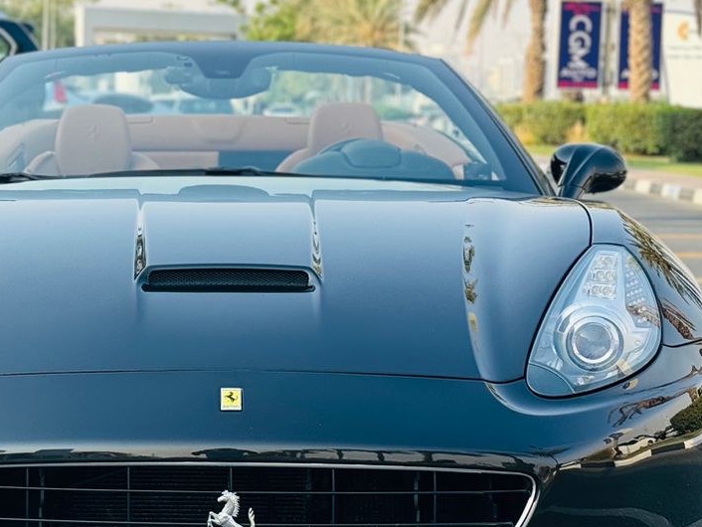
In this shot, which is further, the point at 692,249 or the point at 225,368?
the point at 692,249

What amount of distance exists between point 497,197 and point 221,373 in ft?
3.78

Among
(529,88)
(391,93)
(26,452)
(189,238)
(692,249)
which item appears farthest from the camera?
(529,88)

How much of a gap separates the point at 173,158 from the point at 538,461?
1820mm

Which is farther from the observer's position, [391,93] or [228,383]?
[391,93]

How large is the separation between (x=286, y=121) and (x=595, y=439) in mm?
2072

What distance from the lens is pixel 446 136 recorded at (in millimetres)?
4786

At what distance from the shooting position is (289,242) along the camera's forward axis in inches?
140

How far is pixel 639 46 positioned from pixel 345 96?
1304 inches

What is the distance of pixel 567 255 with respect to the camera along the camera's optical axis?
360 centimetres

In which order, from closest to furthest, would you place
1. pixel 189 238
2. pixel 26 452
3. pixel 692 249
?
pixel 26 452 < pixel 189 238 < pixel 692 249

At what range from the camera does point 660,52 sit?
44.6 m

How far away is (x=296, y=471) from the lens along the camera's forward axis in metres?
3.05

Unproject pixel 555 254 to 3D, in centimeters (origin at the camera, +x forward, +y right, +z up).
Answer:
(359, 39, 2)

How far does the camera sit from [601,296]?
349 cm

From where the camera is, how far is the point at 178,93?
5.38m

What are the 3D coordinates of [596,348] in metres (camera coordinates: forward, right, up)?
(3.35, 0.44, -0.15)

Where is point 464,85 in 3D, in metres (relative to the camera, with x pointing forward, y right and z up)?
(4.75, 0.29, 0.46)

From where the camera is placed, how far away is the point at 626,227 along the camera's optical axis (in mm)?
3844

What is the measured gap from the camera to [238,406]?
3056 millimetres

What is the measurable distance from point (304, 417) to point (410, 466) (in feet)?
0.63

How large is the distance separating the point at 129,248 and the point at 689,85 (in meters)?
45.2

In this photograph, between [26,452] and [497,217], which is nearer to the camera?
[26,452]
